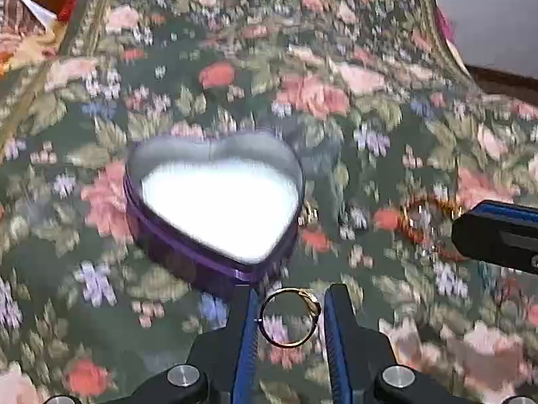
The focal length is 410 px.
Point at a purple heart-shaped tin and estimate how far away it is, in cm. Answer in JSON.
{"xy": [211, 209], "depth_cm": 21.0}
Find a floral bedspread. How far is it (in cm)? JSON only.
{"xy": [204, 28], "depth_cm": 56.4}
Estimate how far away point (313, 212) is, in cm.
25.8
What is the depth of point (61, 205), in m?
0.21
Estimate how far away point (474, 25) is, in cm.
173.2
